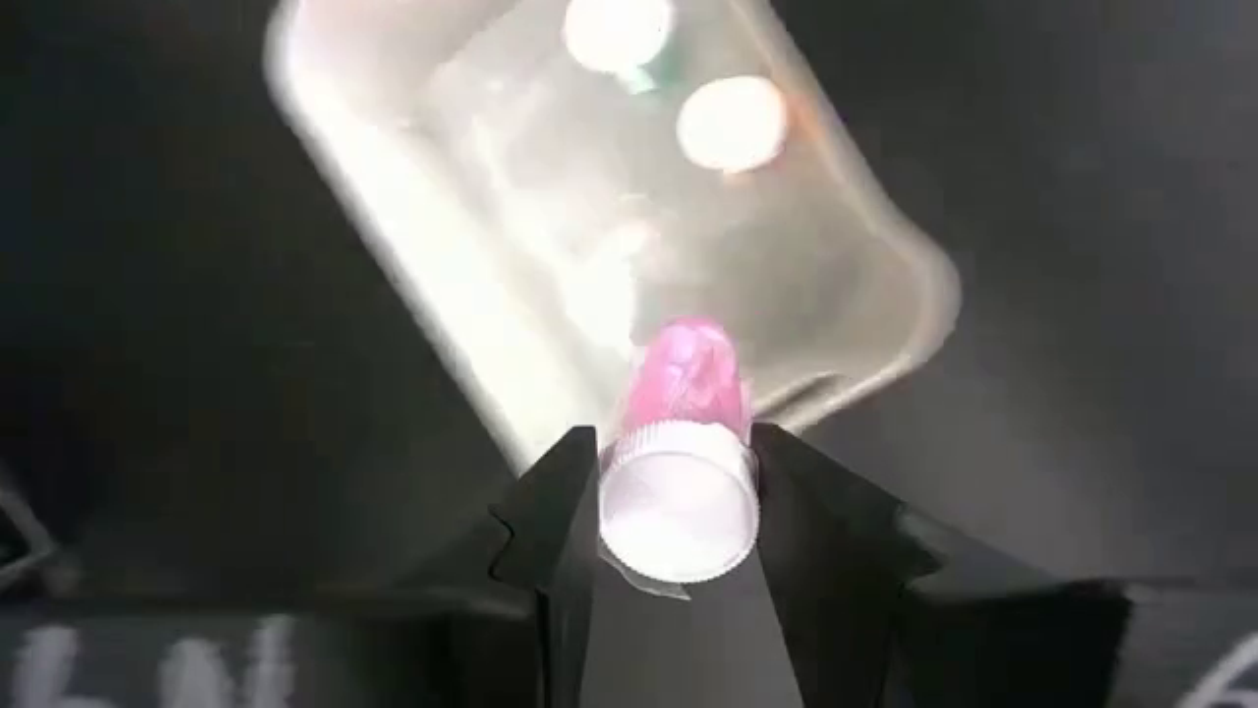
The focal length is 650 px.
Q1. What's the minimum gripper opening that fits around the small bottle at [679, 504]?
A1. 2.1 cm.

